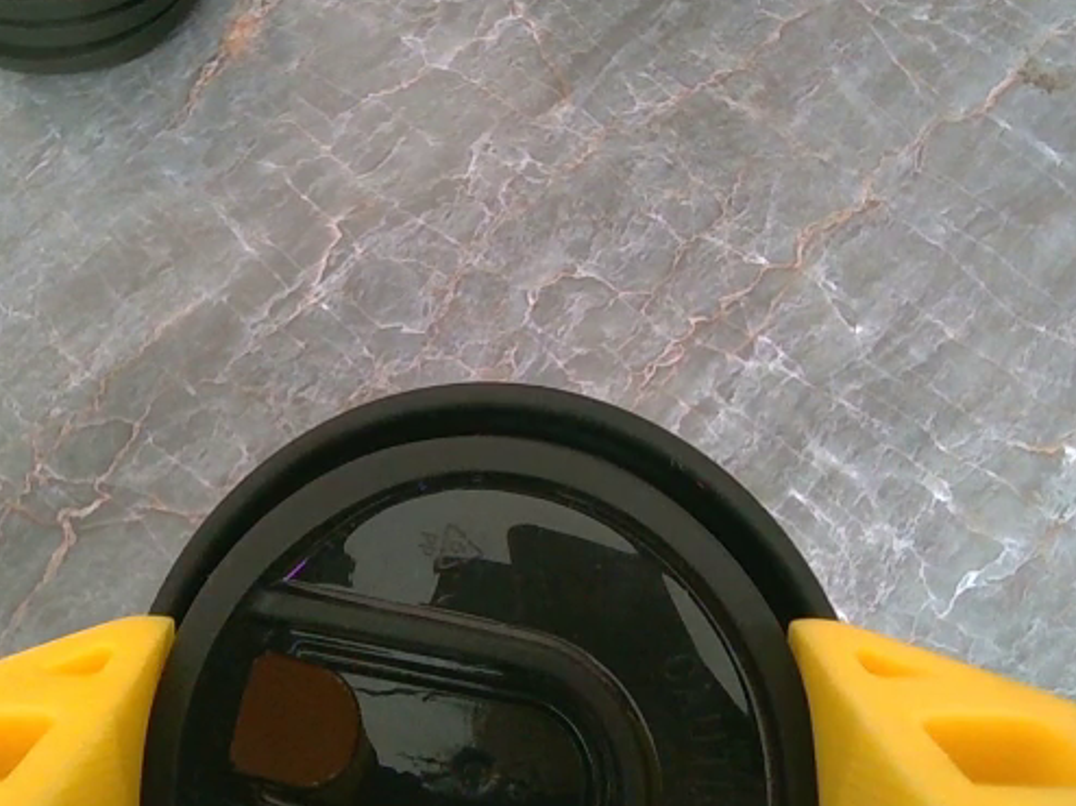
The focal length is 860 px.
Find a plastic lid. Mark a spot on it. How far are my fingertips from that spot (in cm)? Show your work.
Where the fingertips would meet: at (479, 669), depth ≈ 9.4 cm
Plastic lid: at (482, 643), depth ≈ 9.2 cm
Forward = object depth - fingertip depth = 9.2 - 9.4 = -0.2 cm
Right of the fingertips ≈ 0.0 cm
Down from the fingertips ≈ -0.3 cm
Straight-line distance = sqrt(forward^2 + right^2 + down^2) = sqrt((-0.2)^2 + 0.0^2 + (-0.3)^2) = 0.4 cm
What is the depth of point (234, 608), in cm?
9.1
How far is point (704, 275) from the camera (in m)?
0.23
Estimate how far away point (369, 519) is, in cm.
9.6
